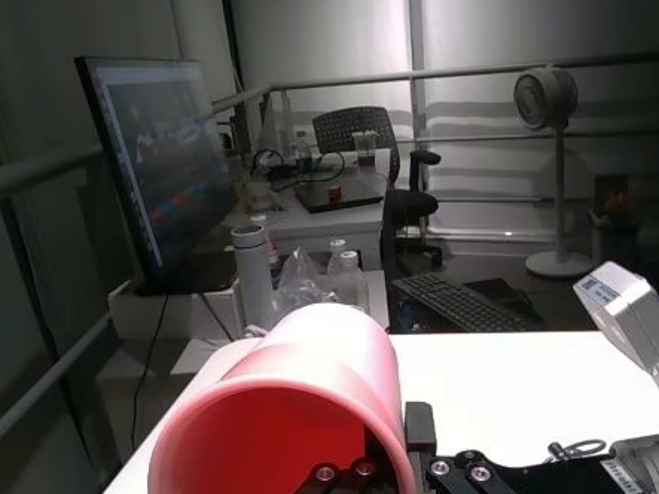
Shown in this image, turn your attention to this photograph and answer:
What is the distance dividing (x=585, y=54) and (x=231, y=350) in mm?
2829

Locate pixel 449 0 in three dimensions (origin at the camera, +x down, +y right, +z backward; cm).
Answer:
(-129.7, 63.7, -304.4)

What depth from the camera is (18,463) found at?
4.078ft

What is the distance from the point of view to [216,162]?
1.493m

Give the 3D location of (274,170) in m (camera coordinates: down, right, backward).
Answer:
(-0.286, -0.203, -2.211)

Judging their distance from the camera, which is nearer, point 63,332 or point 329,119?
point 63,332

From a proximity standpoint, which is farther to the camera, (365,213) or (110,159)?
(365,213)

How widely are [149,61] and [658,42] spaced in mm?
2681

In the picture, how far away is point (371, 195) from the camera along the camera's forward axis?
175.5 cm

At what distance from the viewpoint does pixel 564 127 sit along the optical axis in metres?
2.648

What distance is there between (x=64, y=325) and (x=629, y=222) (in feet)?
7.495

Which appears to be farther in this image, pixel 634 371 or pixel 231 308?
pixel 231 308

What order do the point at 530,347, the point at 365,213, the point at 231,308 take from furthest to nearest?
the point at 365,213
the point at 231,308
the point at 530,347

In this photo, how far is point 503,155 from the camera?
10.598 ft

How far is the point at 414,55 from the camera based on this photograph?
10.416 feet

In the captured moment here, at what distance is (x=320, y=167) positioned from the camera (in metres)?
2.234

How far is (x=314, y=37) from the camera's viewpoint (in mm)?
3301

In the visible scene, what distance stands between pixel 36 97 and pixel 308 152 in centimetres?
94.6

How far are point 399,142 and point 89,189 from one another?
231.5 cm

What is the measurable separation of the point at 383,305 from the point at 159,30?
1.660 m

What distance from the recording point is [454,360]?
2.299 ft

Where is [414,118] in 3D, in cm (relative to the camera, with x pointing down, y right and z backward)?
(-72.8, 48.4, -329.1)

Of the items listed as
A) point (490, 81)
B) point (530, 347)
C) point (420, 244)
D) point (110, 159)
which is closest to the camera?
point (530, 347)
